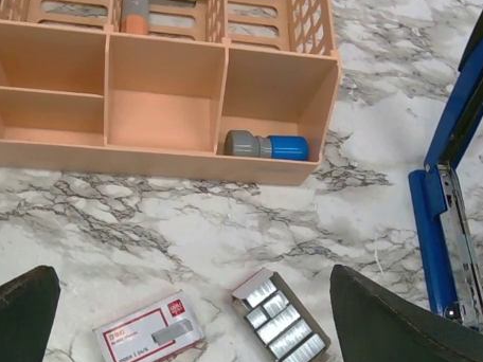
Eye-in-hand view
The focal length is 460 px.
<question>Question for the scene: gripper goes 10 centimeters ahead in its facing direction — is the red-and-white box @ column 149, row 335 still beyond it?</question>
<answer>no</answer>
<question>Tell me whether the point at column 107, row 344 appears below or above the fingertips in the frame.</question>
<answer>below</answer>
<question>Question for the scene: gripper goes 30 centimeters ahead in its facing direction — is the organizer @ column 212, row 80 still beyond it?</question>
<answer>no</answer>
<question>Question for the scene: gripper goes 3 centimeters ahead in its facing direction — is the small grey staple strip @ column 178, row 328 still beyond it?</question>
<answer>yes</answer>
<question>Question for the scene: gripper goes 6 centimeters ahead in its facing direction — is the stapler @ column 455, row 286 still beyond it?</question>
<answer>yes</answer>
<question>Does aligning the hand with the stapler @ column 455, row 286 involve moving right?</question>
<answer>yes</answer>
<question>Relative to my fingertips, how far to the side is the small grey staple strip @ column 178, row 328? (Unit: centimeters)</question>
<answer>2 centimeters to the left</answer>
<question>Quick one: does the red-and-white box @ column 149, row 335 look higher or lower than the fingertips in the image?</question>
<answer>lower</answer>
